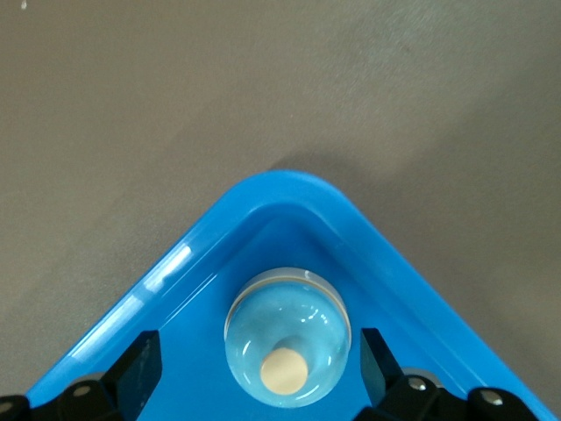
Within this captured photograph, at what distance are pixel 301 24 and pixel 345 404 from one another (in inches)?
7.89

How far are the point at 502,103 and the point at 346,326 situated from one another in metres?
0.131

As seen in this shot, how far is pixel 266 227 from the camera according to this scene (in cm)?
16.9

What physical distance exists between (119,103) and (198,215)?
0.228 feet

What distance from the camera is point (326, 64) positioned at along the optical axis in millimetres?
165

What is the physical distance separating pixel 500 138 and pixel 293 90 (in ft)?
0.341

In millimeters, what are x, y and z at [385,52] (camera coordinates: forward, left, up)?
(163, -50, 77)

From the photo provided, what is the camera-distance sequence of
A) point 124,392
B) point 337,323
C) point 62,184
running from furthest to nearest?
point 62,184, point 337,323, point 124,392

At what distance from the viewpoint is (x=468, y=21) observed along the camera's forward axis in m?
0.159

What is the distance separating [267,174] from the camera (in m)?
0.140

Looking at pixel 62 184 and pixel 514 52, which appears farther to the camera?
pixel 62 184

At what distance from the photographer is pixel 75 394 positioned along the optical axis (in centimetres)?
10.1

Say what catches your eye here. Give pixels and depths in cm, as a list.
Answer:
- blue bell (288, 337): 14.5 cm
- tray (188, 254): 14.6 cm

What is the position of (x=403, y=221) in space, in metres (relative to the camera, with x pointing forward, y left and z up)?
(0.173, -0.062, -0.005)

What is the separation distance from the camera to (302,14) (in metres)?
0.162

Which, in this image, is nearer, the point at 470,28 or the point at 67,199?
the point at 470,28

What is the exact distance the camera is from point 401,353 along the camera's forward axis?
0.587ft

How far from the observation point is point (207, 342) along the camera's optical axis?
18.4 cm
